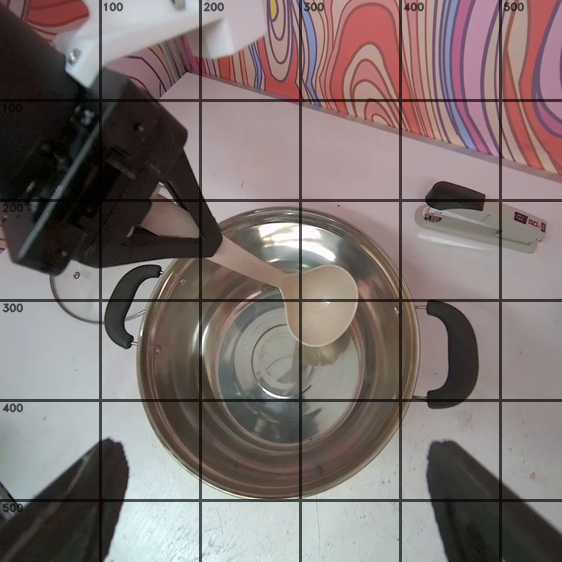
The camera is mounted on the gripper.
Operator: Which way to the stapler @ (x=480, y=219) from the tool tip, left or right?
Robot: Right, I think.
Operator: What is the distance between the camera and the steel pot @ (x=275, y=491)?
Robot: Roughly 245 mm.
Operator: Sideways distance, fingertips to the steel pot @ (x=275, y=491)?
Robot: Should be 6 mm to the left.
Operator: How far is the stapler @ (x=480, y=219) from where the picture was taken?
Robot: About 411 mm from the camera.
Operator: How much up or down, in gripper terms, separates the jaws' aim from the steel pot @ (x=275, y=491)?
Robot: Just 159 mm down.
